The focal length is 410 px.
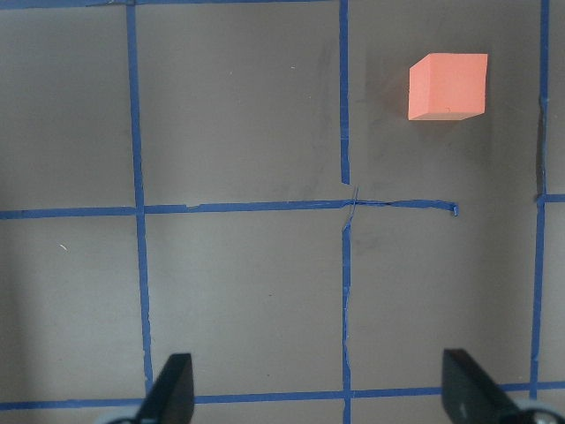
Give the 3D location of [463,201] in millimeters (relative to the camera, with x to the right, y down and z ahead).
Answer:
(215, -14, 488)

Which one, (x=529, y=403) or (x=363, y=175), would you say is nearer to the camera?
(x=363, y=175)

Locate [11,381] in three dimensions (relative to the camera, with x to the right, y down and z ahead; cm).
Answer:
(-33.2, 20.5, 49.7)

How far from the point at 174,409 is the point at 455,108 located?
40.1cm

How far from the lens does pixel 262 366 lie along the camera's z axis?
0.50m

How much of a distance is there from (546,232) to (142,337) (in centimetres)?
50.6

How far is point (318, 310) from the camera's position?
49.7cm

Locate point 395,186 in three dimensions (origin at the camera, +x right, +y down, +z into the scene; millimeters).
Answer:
(132, -31, 485)

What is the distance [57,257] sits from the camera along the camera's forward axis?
0.48 meters

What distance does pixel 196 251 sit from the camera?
0.49 meters

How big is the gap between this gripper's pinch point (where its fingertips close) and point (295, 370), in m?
0.37

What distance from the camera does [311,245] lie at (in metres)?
0.49

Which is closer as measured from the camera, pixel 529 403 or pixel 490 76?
pixel 490 76

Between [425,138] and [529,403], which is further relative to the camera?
[529,403]

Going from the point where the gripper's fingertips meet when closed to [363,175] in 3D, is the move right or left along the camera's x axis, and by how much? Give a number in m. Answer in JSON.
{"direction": "right", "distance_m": 0.081}

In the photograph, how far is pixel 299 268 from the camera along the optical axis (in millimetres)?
491

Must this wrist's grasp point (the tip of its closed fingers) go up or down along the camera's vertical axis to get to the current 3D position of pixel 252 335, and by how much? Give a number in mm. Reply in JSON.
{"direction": "down", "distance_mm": 90}

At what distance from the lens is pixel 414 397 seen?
1.674 ft

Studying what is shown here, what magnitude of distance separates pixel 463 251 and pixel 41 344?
522 millimetres

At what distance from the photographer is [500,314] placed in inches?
19.77

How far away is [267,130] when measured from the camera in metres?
0.47

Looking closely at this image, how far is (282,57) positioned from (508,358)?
456 mm

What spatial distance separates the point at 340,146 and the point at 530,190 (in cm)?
23.4

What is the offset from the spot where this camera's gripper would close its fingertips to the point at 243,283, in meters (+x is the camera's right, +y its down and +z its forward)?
(-0.061, 0.027, 0.331)

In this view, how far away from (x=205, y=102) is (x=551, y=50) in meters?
0.41
